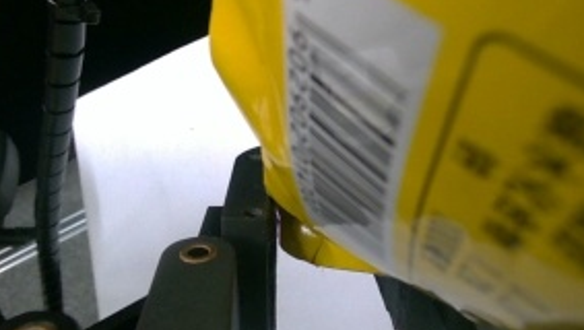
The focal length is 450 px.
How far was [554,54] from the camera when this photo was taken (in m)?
0.04

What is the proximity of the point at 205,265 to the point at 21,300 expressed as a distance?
1.23m

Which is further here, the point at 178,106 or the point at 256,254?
the point at 178,106

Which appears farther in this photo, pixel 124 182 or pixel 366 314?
pixel 124 182

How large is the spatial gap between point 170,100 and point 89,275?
2.965 ft

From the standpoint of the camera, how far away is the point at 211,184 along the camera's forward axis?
278 mm

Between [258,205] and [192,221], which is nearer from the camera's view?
[258,205]

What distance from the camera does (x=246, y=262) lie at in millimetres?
84

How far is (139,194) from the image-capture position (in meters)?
0.29

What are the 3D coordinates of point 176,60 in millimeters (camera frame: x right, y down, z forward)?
(-98, -88, 377)

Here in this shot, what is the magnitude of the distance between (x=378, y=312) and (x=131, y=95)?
26.3 cm

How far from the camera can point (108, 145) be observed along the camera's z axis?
1.078ft

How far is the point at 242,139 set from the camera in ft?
0.97

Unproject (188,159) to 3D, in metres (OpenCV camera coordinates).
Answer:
(-0.069, -0.003, 0.297)

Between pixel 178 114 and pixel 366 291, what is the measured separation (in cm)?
19.5

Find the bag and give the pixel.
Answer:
(518,69)

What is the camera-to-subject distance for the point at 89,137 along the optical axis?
0.34m

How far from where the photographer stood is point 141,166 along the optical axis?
12.01 inches
